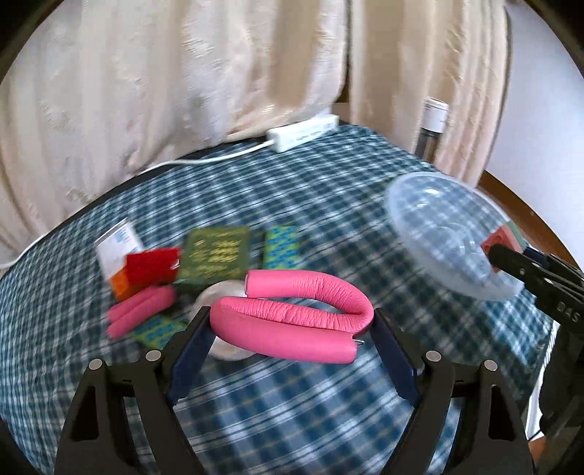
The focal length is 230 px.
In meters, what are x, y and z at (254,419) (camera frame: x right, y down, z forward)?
(-0.028, 0.128, 0.130)

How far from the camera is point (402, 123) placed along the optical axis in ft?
1.616

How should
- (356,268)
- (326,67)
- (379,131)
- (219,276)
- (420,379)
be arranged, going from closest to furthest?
(420,379), (219,276), (356,268), (326,67), (379,131)

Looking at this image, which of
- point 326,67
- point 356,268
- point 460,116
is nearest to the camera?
point 356,268

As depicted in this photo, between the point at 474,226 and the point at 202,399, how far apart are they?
400 millimetres

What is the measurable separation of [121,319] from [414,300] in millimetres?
279

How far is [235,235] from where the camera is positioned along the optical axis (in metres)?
0.212

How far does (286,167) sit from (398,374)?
347 mm

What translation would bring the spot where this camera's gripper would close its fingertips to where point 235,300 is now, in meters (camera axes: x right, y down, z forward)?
(-0.028, -0.009, -0.027)

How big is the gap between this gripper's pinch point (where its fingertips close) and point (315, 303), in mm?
72

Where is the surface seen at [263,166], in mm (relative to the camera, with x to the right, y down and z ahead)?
(-51, -139, 369)

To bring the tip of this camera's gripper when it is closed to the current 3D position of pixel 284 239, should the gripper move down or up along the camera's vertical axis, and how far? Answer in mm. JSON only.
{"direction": "up", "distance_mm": 43}

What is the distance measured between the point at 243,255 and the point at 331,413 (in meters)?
0.152

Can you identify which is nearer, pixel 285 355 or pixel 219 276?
pixel 285 355

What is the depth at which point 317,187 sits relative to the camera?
317 millimetres

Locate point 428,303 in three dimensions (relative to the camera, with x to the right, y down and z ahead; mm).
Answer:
(133, 55, 188)

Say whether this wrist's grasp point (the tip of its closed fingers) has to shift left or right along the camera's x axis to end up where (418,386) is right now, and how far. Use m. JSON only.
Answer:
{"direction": "right", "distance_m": 0.044}

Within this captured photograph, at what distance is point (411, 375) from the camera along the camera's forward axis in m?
0.064

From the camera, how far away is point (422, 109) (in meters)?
0.441

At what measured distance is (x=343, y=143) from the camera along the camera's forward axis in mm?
438

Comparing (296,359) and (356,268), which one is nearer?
(296,359)

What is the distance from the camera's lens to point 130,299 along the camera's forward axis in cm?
17.2

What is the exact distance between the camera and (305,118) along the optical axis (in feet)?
1.317

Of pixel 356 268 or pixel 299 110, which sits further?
pixel 299 110

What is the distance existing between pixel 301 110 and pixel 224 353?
15.84 inches

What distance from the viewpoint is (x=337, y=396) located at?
14.1cm

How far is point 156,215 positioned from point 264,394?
0.289m
